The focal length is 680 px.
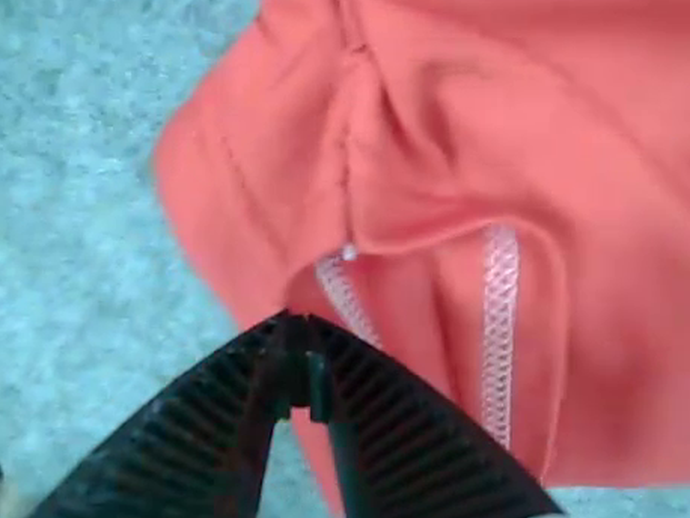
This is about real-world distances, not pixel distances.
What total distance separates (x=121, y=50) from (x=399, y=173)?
0.191 feet

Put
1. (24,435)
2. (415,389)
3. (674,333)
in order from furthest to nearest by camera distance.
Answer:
(24,435) → (674,333) → (415,389)

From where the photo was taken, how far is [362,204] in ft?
0.43

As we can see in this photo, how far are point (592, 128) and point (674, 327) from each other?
0.05 metres

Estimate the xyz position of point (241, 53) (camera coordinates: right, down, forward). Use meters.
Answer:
(-0.019, -0.039, 0.128)

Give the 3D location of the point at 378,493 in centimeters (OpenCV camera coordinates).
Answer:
(0.4, 3.0, 9.0)

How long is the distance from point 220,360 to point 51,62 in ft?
0.22

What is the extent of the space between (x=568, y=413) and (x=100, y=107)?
122mm

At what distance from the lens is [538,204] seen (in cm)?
13.5

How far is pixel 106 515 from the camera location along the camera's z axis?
84mm

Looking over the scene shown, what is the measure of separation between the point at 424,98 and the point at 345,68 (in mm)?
15

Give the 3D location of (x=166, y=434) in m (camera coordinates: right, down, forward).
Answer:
(-0.025, 0.025, 0.098)

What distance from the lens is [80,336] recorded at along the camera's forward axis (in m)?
0.16

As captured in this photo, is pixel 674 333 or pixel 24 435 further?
pixel 24 435

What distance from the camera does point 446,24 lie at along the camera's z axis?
12.1 cm

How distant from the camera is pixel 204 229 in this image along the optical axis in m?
0.14

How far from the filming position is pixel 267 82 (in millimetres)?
126

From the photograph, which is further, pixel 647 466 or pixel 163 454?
pixel 647 466

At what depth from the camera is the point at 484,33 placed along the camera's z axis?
123mm

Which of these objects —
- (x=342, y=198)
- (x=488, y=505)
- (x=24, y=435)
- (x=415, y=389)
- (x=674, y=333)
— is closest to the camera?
(x=488, y=505)

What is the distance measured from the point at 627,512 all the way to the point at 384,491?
0.12m

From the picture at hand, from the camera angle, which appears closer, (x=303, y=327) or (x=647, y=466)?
(x=303, y=327)

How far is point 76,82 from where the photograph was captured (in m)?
0.13
